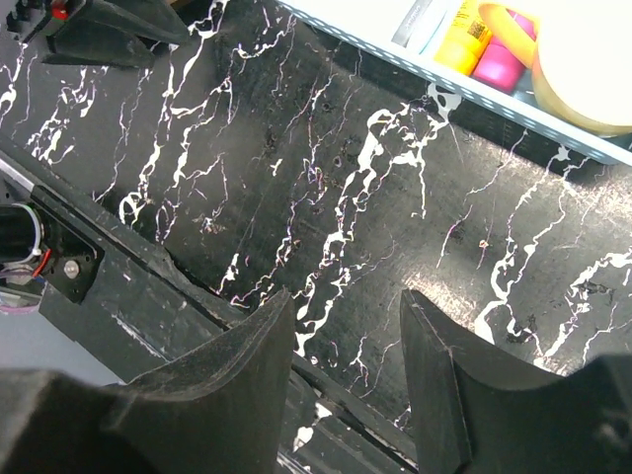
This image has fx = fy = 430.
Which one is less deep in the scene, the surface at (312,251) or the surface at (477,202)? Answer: The surface at (477,202)
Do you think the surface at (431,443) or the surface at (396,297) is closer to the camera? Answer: The surface at (431,443)
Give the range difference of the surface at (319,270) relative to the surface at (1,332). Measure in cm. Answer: -18.3 cm
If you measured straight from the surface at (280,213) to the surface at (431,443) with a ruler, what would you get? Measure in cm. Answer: 29.2 cm
